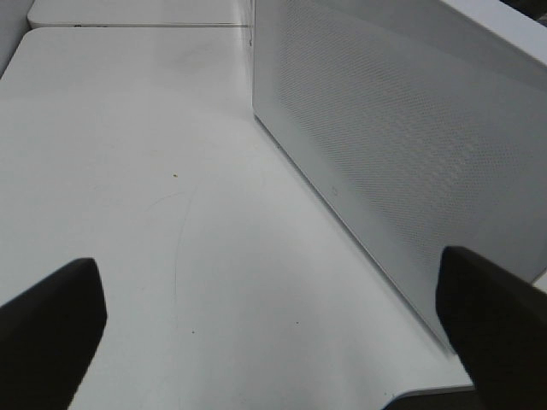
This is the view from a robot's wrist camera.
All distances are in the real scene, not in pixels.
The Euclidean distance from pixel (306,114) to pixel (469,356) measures 342mm.
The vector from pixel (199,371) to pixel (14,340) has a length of 283mm.
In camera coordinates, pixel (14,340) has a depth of 82mm.
